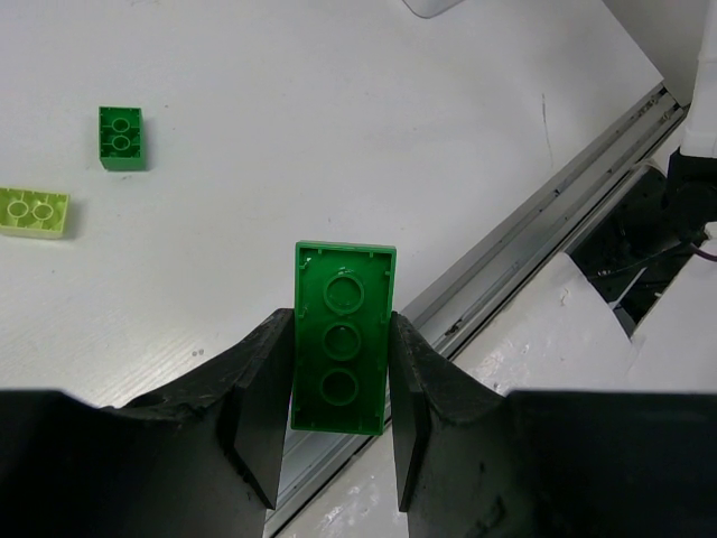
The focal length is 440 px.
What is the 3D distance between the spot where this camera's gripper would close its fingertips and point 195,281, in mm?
252

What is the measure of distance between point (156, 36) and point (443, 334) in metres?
0.392

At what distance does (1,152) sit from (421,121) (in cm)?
37.9

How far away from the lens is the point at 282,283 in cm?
38.7

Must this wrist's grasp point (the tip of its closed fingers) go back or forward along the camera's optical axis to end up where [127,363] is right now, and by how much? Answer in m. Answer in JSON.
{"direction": "forward", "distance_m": 0.187}

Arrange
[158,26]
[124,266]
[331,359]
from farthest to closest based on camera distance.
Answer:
1. [158,26]
2. [124,266]
3. [331,359]

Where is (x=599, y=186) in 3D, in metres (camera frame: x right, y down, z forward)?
(0.301, -0.108, 0.544)

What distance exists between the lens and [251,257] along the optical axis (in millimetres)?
384

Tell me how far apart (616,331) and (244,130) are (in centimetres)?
44.0

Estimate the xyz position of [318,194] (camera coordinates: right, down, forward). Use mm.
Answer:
(-38, -74, 417)

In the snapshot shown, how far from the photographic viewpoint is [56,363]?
12.68 inches

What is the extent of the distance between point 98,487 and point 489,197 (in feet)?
1.562

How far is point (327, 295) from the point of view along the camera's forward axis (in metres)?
0.140

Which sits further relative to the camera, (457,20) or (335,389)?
(457,20)

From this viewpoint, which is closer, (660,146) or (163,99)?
(163,99)

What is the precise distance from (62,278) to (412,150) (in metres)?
0.338

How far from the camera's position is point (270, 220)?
15.63 inches

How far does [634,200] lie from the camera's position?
0.519m

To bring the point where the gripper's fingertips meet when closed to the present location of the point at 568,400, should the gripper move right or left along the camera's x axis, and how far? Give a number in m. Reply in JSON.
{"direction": "right", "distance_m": 0.022}

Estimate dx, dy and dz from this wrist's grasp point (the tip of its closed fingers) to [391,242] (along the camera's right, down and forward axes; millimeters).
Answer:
(38, -46, 278)

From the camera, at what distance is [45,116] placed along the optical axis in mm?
360

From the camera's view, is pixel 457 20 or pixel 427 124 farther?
pixel 457 20

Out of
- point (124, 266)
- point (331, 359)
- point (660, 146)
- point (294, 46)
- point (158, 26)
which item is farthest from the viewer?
point (660, 146)

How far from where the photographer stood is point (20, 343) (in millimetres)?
318

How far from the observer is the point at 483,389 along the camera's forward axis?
8.3 centimetres

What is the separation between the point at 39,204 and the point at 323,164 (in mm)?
234

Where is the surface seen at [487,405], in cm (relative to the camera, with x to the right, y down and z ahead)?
(2.1, 2.2, 7.2)
